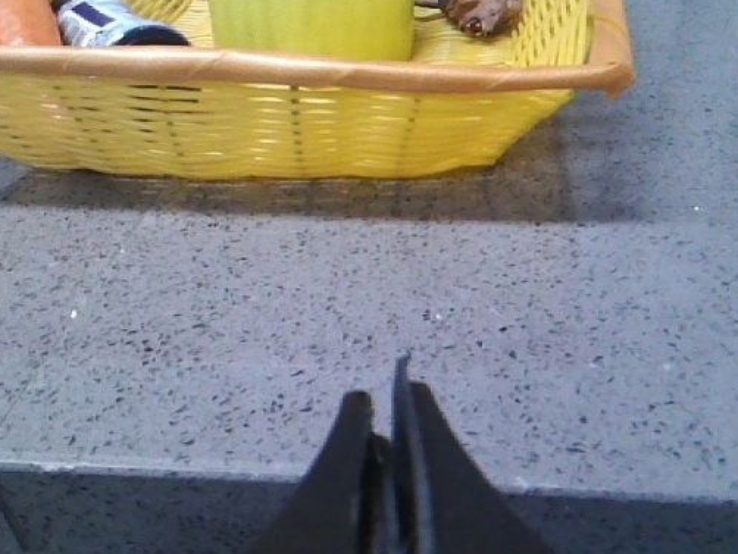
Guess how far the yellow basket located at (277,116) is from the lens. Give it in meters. about 0.250 m
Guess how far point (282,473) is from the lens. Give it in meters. about 0.180 m
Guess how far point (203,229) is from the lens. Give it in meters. about 0.270 m
